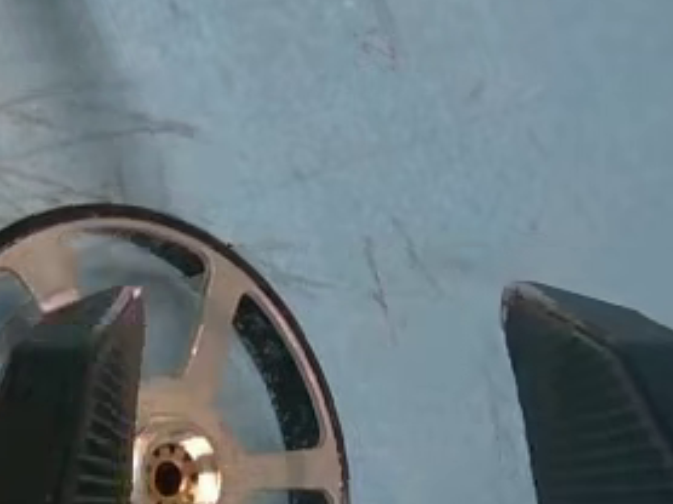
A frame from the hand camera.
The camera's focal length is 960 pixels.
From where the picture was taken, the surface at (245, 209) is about 0.19 m away.
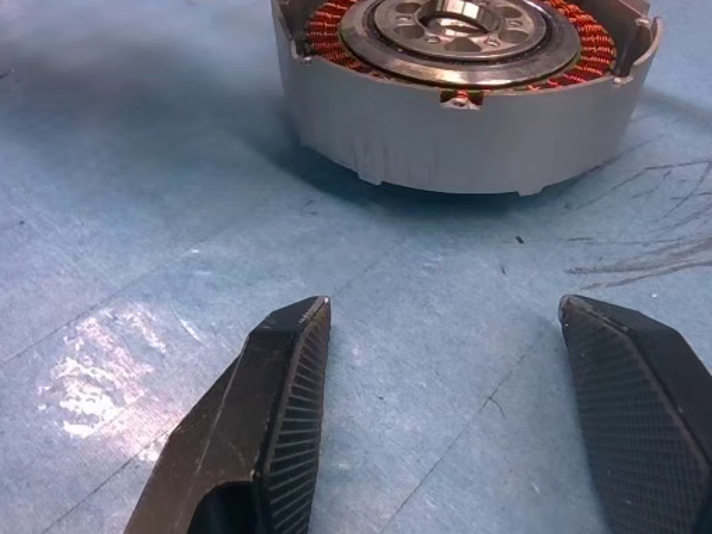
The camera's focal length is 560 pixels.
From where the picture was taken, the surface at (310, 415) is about 0.09 m away.
